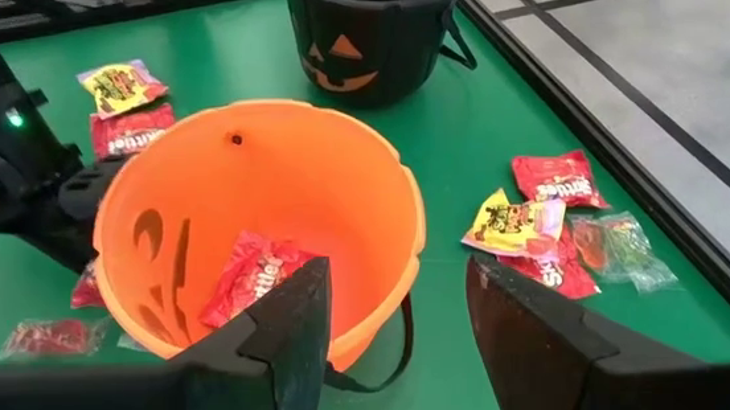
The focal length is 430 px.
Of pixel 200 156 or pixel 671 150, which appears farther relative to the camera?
pixel 671 150

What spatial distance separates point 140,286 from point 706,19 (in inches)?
111.45

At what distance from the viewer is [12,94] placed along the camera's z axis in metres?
0.256

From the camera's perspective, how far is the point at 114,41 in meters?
0.530

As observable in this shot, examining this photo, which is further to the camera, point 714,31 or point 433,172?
point 714,31

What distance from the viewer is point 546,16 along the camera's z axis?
2135 millimetres

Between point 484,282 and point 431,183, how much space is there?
0.332 metres

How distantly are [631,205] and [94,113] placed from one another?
21.92 inches

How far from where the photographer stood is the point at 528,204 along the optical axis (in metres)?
0.376

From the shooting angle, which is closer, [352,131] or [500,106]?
[352,131]

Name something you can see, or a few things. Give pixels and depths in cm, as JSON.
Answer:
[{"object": "orange bucket", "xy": [263, 222], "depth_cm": 34.9}, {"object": "red packet", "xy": [257, 275], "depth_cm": 34.0}]

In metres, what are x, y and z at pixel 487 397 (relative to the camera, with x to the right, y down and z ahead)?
(0.088, 0.138, 0.309)

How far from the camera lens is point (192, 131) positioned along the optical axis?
0.273 metres

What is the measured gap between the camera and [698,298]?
35.9 centimetres

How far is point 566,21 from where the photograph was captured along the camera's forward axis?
2.110 metres

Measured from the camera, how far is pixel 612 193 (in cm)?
41.8

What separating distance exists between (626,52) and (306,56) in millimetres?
2065

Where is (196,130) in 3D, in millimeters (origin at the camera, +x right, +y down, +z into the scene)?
(-109, -48, 275)
